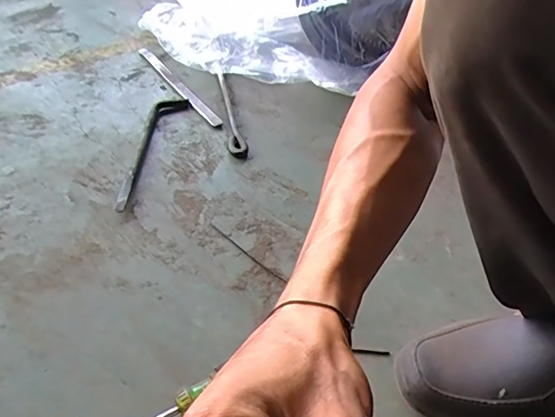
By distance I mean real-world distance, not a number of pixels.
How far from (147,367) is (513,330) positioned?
0.353 metres

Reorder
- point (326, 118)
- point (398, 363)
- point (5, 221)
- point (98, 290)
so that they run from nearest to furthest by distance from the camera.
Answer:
point (398, 363) < point (98, 290) < point (5, 221) < point (326, 118)

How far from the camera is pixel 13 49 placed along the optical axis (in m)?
0.860

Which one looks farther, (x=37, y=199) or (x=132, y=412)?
(x=37, y=199)

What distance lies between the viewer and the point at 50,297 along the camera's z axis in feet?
1.628

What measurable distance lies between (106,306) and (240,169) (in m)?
0.273

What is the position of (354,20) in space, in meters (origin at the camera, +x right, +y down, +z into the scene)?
(0.129, -0.317, 0.809)

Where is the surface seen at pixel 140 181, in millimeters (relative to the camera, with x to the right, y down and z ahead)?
(-184, -36, 639)

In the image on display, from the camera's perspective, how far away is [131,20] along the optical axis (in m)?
1.037

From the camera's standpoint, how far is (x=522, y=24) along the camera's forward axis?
0.196 metres

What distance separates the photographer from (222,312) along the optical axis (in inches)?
19.89

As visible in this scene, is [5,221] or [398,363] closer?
[398,363]

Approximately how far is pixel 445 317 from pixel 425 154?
237mm

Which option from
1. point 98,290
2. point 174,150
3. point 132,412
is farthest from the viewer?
point 174,150

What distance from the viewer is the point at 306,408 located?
17.6 cm

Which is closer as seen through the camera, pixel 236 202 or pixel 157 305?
pixel 157 305

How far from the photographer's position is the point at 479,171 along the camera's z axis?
0.875ft

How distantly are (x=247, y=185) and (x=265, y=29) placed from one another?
420 millimetres

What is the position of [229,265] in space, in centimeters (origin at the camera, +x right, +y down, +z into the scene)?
(-5.5, 6.6, 55.2)

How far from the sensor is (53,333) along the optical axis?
0.467 metres

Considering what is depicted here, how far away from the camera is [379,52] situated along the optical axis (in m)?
0.839

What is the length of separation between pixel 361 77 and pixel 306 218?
1.151 ft

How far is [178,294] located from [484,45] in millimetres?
399
